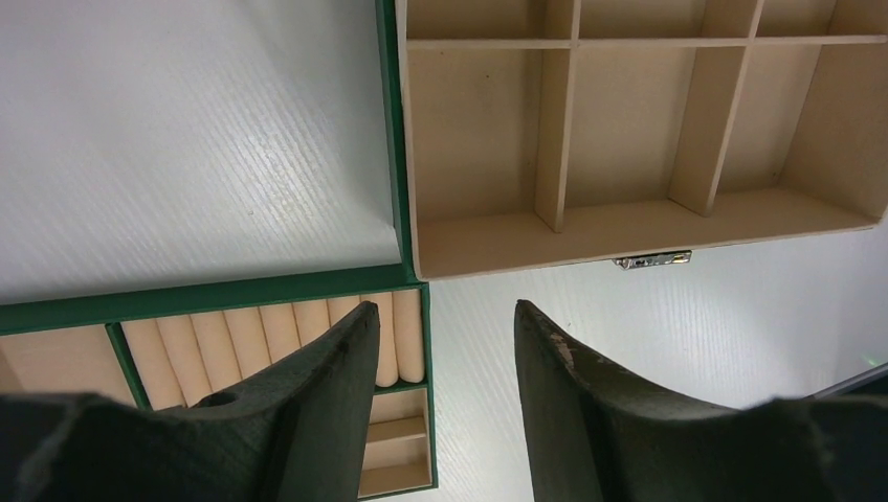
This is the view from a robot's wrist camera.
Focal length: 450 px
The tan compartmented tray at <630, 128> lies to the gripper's right.
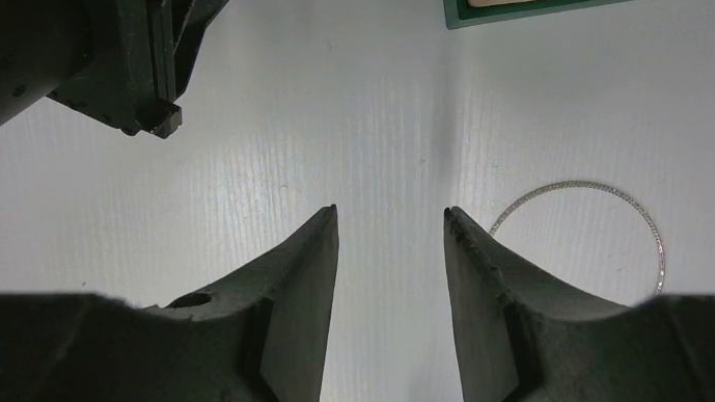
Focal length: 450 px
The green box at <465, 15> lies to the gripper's right.
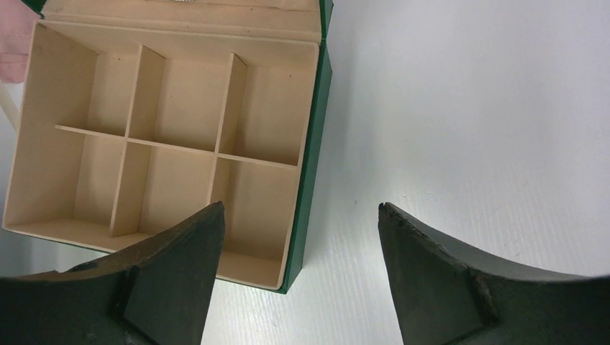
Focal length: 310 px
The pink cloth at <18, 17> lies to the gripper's left.
